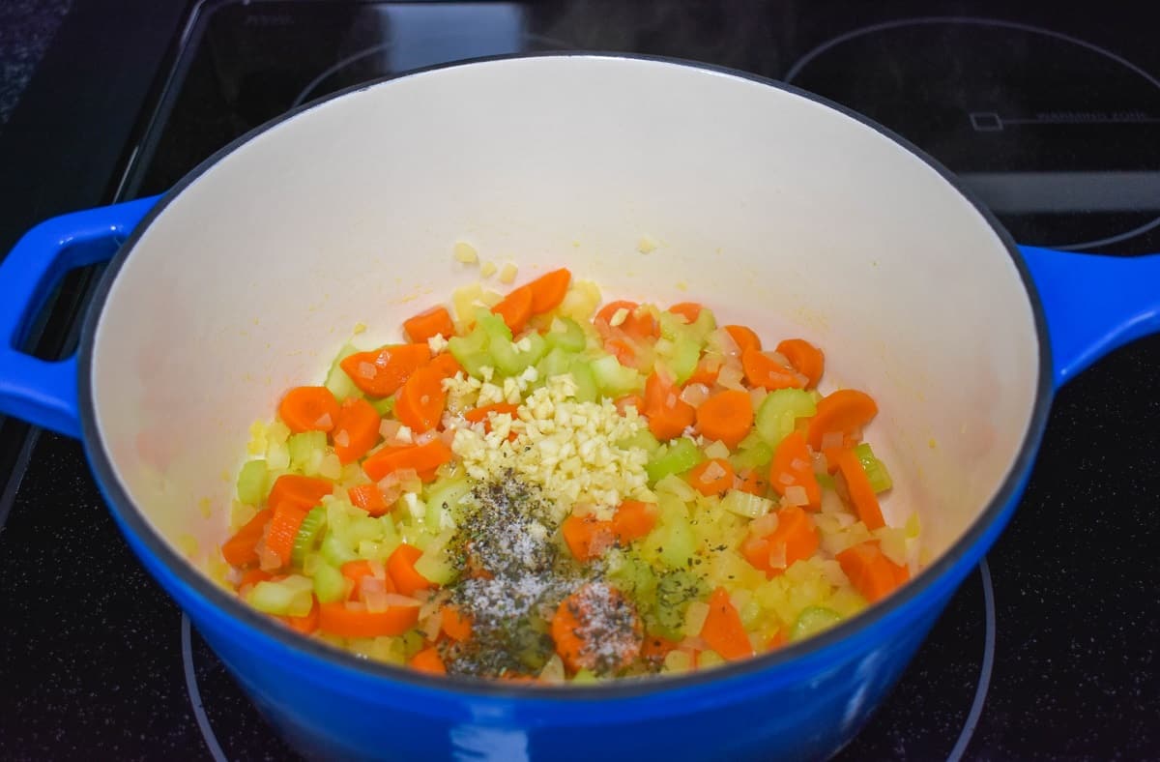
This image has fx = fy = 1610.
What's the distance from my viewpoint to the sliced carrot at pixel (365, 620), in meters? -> ~0.499 meters
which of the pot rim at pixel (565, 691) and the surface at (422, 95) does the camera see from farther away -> The surface at (422, 95)
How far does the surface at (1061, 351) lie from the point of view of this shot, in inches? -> ~17.9 inches
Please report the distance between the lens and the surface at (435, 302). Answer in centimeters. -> ~61.2 centimeters
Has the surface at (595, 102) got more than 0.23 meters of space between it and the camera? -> Yes
